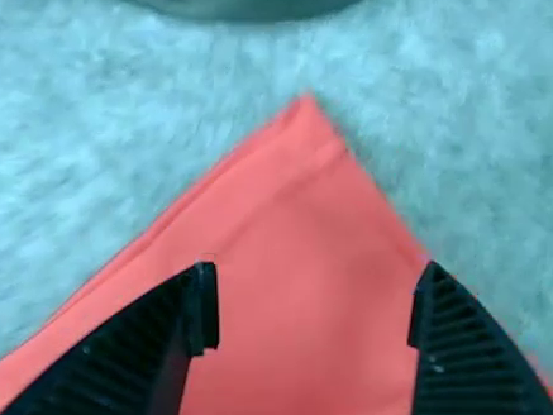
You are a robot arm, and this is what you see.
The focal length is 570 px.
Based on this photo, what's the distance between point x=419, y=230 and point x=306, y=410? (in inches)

roughly 2.8 inches

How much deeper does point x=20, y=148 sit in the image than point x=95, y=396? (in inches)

roughly 2.4 inches

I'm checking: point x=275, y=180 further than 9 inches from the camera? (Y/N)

N

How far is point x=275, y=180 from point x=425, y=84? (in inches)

roughly 1.9 inches

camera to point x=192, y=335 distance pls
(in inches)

roughly 4.7 inches

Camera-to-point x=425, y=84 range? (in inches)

roughly 6.2 inches

